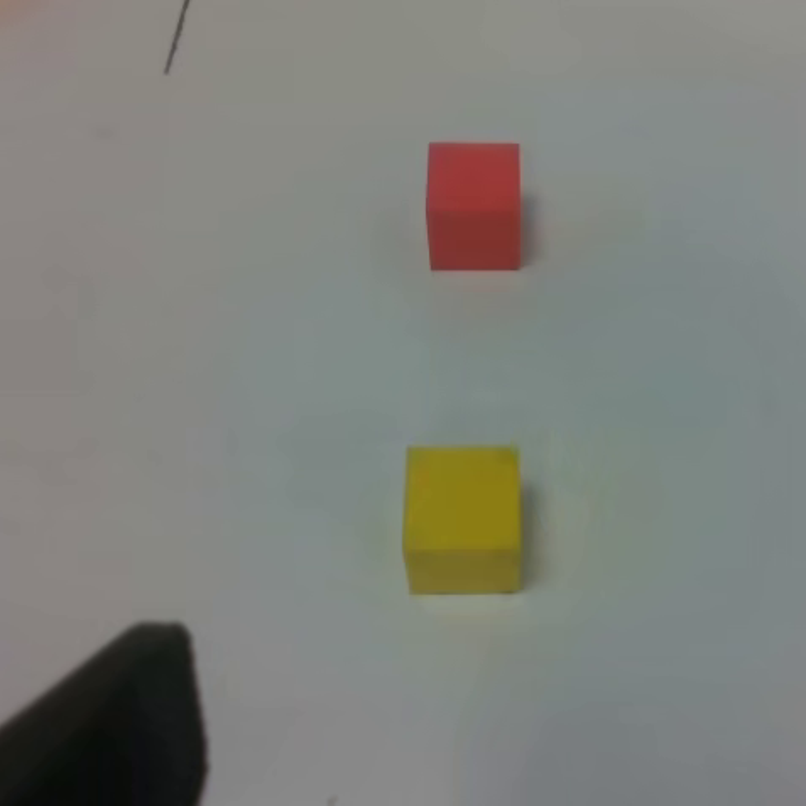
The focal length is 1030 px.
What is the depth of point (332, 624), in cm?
36.6
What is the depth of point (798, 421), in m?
0.422
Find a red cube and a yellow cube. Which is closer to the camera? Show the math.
Red cube: at (473, 201), depth ~ 43.2 cm
Yellow cube: at (462, 517), depth ~ 35.0 cm
Compare the depths: 35.0 < 43.2
Closer to the camera: yellow cube
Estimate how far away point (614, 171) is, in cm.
50.5
